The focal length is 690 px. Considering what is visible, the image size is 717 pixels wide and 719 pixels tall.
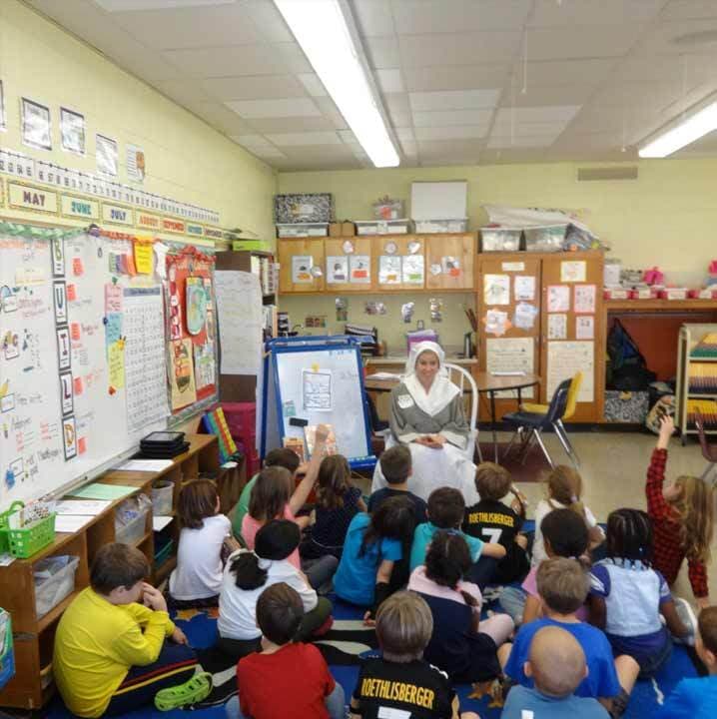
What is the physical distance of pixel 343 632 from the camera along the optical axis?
315 cm

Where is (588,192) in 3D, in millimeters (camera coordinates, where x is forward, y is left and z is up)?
(7430, -2490, 1809)

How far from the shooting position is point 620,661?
2.57 meters

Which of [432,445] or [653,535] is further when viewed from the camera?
[432,445]

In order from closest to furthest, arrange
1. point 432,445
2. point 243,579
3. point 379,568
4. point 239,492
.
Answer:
point 243,579
point 379,568
point 432,445
point 239,492

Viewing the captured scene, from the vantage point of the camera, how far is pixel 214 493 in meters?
3.34

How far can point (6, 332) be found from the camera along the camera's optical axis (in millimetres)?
2783

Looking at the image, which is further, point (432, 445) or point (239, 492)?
point (239, 492)

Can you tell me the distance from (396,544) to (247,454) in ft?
7.82

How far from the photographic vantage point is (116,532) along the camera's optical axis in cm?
328

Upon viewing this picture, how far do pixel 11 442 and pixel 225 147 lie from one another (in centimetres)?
370

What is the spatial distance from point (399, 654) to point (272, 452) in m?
2.11

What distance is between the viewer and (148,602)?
2.75 meters

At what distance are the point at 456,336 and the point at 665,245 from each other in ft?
7.94

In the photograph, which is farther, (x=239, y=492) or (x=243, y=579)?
(x=239, y=492)

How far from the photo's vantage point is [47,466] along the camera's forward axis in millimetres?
3090

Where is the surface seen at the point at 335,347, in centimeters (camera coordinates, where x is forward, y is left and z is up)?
(493, 17, 9)

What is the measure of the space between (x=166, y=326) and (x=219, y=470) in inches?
40.3

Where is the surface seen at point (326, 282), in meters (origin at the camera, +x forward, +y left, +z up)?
(7.32, 0.35, 0.83)

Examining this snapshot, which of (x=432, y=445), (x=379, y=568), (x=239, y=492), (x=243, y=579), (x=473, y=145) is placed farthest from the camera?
(x=473, y=145)

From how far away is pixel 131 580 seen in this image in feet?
8.09

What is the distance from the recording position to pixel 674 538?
322cm

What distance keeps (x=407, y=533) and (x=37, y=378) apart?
1783 millimetres
